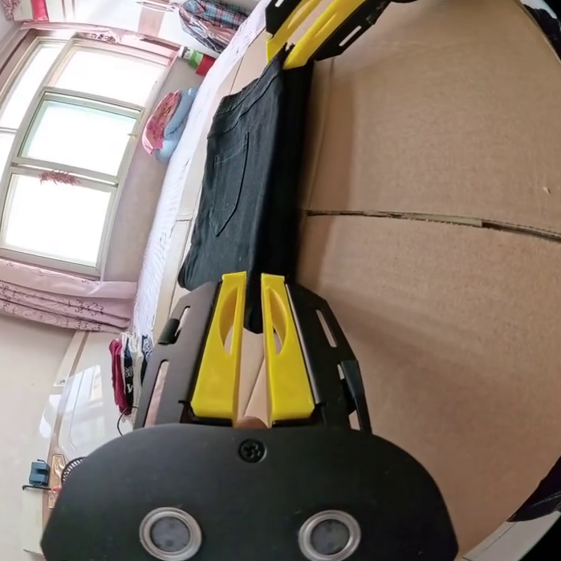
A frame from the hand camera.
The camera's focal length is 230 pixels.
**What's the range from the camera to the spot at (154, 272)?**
Approximately 1.30 meters.

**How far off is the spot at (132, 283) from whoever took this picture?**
It's 2.09 meters away.

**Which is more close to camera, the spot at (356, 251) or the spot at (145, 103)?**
Closer: the spot at (356, 251)

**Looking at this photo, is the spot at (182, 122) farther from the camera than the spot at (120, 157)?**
Nope

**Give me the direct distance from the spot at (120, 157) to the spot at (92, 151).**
They're about 0.39 meters apart.

